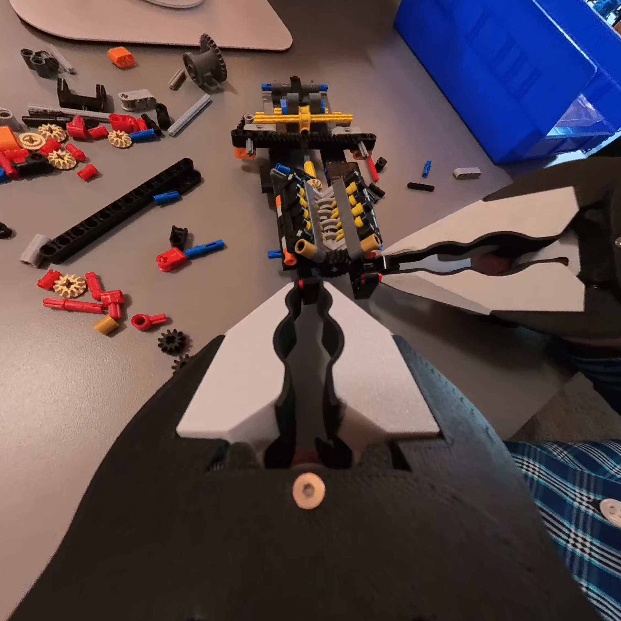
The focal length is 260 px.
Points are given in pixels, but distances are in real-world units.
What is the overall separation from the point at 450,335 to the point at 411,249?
0.095 meters

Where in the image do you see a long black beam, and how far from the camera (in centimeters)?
(124, 208), 15.1 centimeters

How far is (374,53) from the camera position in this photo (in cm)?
33.1

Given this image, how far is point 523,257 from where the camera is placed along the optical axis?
0.539ft

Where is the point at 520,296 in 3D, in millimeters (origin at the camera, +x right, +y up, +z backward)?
(109, 7, -135)

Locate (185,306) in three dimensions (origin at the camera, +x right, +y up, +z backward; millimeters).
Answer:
(-72, 2, -151)

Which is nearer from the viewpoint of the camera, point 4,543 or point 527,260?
point 4,543

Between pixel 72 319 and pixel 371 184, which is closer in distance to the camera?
pixel 72 319

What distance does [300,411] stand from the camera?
15.0 centimetres

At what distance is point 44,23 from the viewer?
18.3 centimetres

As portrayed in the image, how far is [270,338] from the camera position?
9.3 cm

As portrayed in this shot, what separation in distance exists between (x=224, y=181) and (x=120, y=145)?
66 millimetres

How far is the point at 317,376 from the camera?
16.1 centimetres

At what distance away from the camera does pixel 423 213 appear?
0.818 ft

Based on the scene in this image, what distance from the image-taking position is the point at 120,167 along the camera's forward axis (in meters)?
0.168

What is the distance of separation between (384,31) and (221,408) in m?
0.525

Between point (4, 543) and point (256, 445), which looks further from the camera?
point (4, 543)

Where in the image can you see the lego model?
(322, 201)

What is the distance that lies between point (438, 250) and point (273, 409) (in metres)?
0.133

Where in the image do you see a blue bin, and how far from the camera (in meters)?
(504, 67), 0.285 meters
